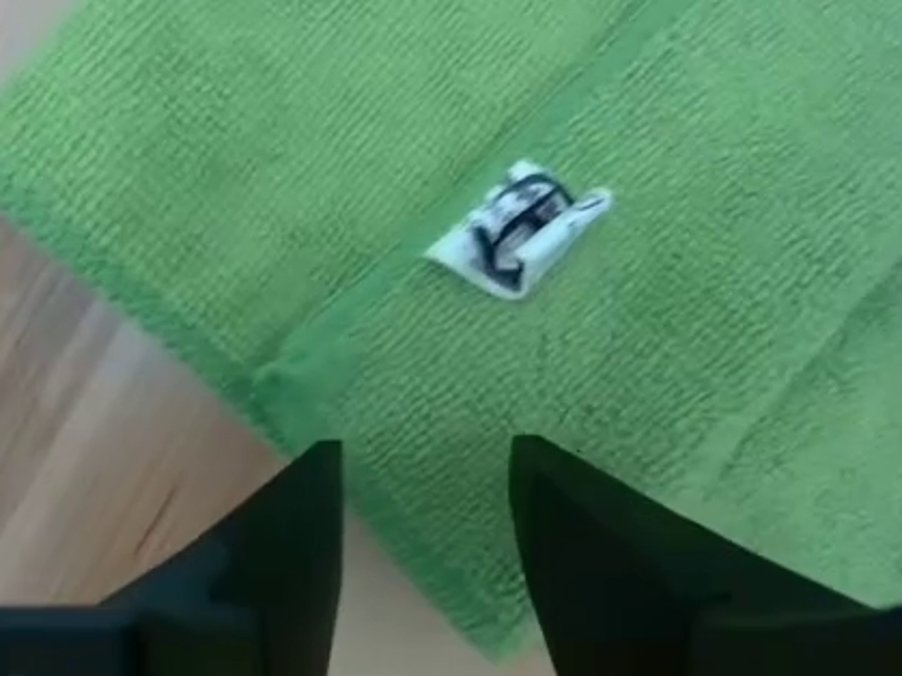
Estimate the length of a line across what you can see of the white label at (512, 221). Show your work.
Actual span: about 1.5 cm
Endpoints: (487, 198), (554, 259)
Span in pixels = sqrt((554 - 487)^2 + (259 - 198)^2) = 91 px
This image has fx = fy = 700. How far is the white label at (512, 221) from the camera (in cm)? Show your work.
Distance from the camera = focal length * actual span / span in pixels = 700 * 1.5 / 91 = 11.5 cm
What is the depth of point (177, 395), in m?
0.117
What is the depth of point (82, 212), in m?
0.116
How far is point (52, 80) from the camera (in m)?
0.117
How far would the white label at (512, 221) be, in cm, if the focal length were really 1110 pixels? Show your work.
Distance from the camera = focal length * actual span / span in pixels = 1110 * 1.5 / 91 = 18.3 cm
